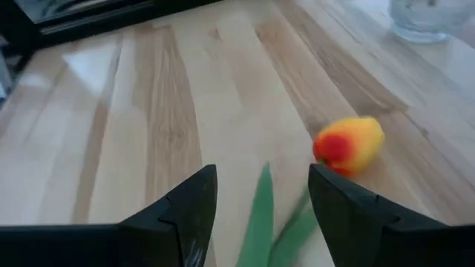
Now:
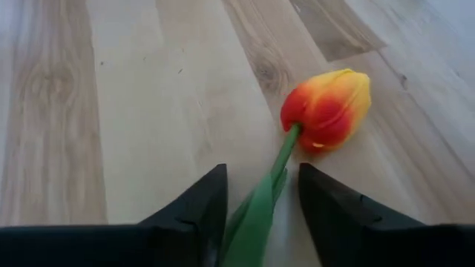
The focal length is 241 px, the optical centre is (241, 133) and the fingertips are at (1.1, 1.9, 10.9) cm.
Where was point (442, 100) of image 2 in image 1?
[461, 147]
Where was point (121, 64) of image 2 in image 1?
[215, 125]
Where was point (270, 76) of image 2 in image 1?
[318, 131]
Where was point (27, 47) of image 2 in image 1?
[155, 113]
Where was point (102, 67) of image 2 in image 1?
[203, 127]
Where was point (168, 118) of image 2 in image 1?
[247, 161]
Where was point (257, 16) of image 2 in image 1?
[307, 90]
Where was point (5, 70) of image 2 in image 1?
[144, 128]
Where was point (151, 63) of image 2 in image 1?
[234, 124]
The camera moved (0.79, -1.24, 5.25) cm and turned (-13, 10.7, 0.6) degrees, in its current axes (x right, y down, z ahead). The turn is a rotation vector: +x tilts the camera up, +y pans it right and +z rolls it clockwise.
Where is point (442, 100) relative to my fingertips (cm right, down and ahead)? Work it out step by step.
In image 1: (461, 147)
Lens distortion: small
Without the rotation = (461, 147) rotated by (13, -10.7, -0.6) degrees = (392, 92)
Shift in x = 392 − 442 = -50 px
Pixels from centre = 392 − 241 = 151 px
Depth = (focal length × move right − pixels from centre × move ahead) / shift = (241 × 0.79 − 151 × 5.25) / (-50) = (190.39 − 792.75) / (-50) = -602.36 / (-50) = 12.0 cm
Right of the camera ≈ 10.2 cm
Down from the camera ≈ -1.7 cm
From the fingertips = (right, down, depth) − fingertips = (10.2, -1.7, 12.0) − (1.1, 1.9, 10.9) = (9.1, -3.6, 1.1) cm
Between the fingers? no
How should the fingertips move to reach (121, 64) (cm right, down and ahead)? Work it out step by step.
In image 1: (215, 125)
Lens distortion: small
Without the rotation = (215, 125) rotated by (13, -10.7, -0.6) degrees = (166, 68)
Shift in x = 166 − 121 = 45 px
Pixels from centre = 166 − 241 = -75 px
Depth = (focal length × move right − pixels from centre × move ahead) / shift = (241 × 0.79 − (-75) × 5.25) / 45 = (190.39 − (-393.75)) / 45 = 584.14 / 45 = 13.0 cm
Right of the camera = (x − centre x) × depth / focal length = (121 − 241) × 13.0 / 241 = -6.5 cm
Down from the camera = (y − centre y) × depth / focal length = (64 − 133) × 13.0 / 241 = -3.7 cm
From the fingertips = (right, down, depth) − fingertips = (-6.5, -3.7, 13.0) − (1.1, 1.9, 10.9) = (-7.6, -5.6, 2.1) cm
Between the fingers? no
